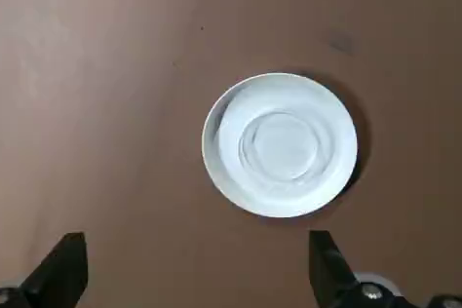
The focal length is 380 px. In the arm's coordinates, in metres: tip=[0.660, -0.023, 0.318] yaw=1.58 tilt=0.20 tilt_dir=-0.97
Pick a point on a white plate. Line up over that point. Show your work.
White plate: at (280, 146)
Spot straight below the gripper: (257, 90)
Offset right in the picture ~ 0.028 m
Offset up in the picture ~ -0.070 m
Picture right, in the arm's axes = (cos(yaw), sin(yaw)) = (cos(1.58), sin(1.58)) = (-0.009, 1.000)
Picture up, in the arm's axes = (-sin(yaw), cos(yaw)) = (-1.000, -0.009)
Move = offset right * picture right + offset up * picture up = 0.028 * (-0.009, 1.000) + (-0.070) * (-1.000, -0.009) = (0.070, 0.029) m
New position = tip + move = (0.660, -0.023) + (0.070, 0.029) = (0.730, 0.006) m
Length of the move = sqrt(0.070**2 + 0.029**2) = 0.076 m
Lined up before moving (within 0.02 m)? 0.076 >= 0.02, so no
